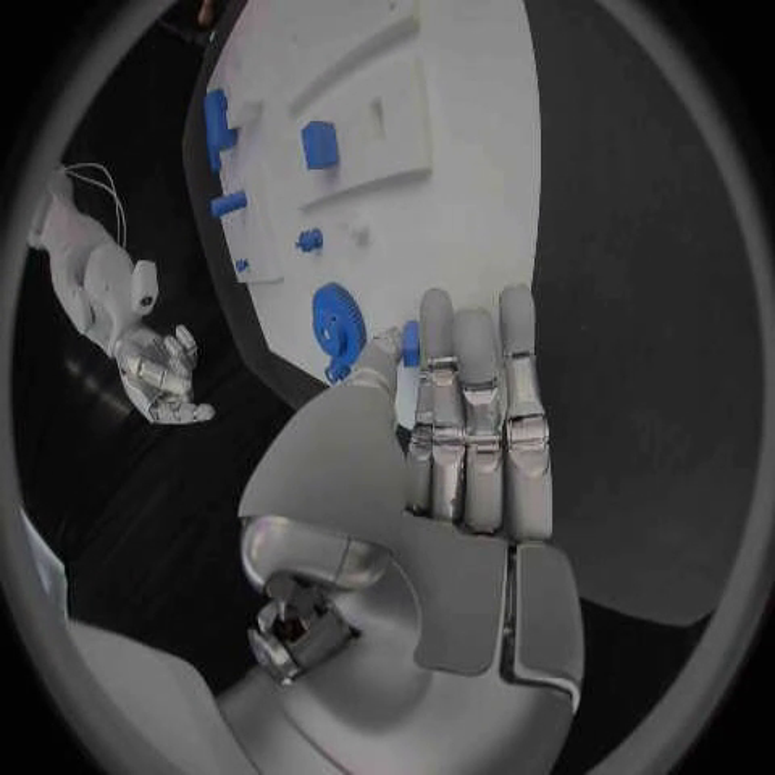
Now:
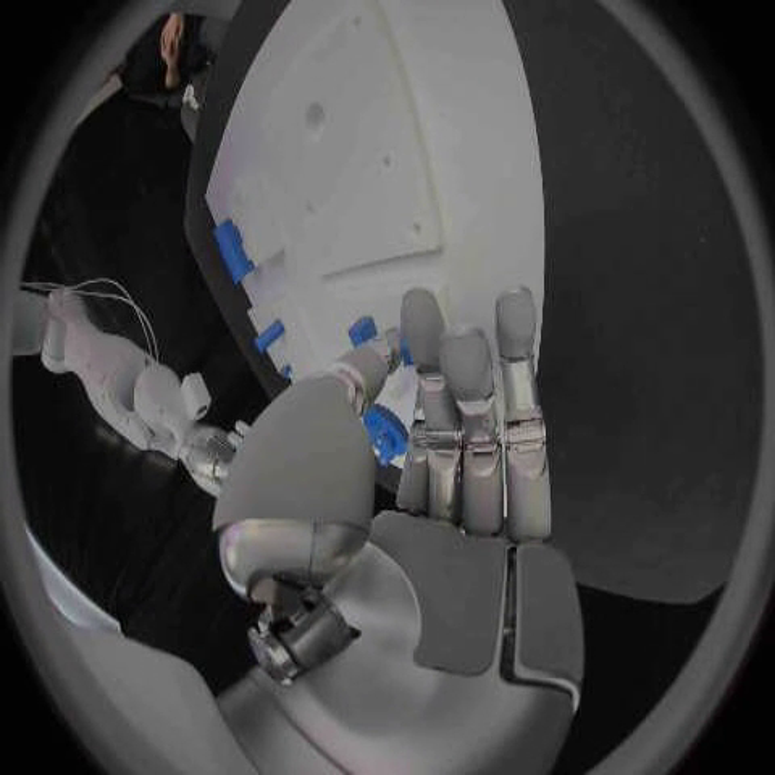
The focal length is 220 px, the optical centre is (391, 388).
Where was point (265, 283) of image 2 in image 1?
[241, 154]
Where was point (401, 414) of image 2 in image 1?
[358, 294]
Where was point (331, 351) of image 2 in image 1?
[289, 216]
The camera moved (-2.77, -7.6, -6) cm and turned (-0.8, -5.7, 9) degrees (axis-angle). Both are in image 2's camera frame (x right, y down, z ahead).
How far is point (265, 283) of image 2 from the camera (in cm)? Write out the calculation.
Same point in image 1: (241, 154)
Lens distortion: too large to triangulate
Depth by eye ≈ 23.1 cm
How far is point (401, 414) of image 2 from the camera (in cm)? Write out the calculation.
Same point in image 1: (358, 294)
Lens distortion: too large to triangulate
Depth by eye ≈ 22.0 cm
